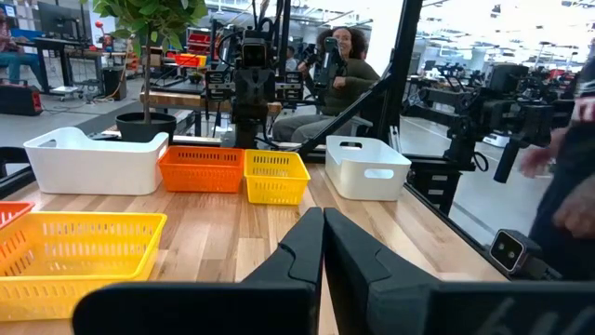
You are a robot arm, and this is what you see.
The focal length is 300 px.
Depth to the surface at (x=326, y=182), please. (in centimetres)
approx. 67.6 cm
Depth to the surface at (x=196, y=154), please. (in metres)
approx. 0.613 m
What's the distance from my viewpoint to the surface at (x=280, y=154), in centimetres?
approx. 64.4 cm
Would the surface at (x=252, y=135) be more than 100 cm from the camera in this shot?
no
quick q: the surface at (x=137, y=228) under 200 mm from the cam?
no
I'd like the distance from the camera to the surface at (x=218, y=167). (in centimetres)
approx. 54.5 cm
